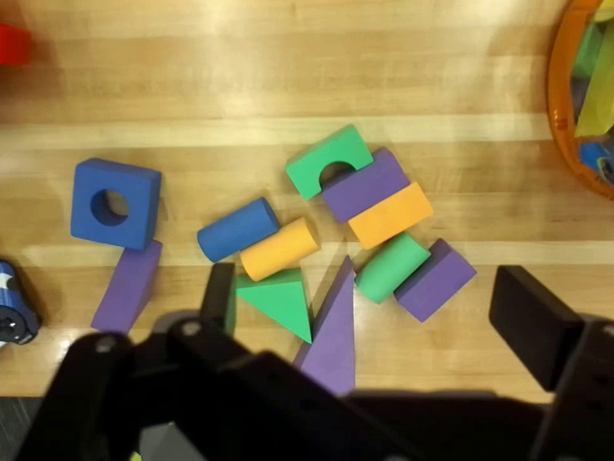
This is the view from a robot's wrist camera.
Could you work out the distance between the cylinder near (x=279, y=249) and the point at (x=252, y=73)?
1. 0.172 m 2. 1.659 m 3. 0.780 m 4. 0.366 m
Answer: 1
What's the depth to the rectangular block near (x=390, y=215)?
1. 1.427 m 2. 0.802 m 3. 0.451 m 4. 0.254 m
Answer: 3
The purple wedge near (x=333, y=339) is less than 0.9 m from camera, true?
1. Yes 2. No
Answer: 1
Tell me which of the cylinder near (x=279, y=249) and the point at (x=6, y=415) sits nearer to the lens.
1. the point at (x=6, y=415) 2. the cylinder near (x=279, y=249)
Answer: 2
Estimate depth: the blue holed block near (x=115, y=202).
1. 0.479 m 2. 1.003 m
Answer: 1
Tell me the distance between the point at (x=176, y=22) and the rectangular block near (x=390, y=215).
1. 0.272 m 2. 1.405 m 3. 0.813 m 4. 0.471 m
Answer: 1
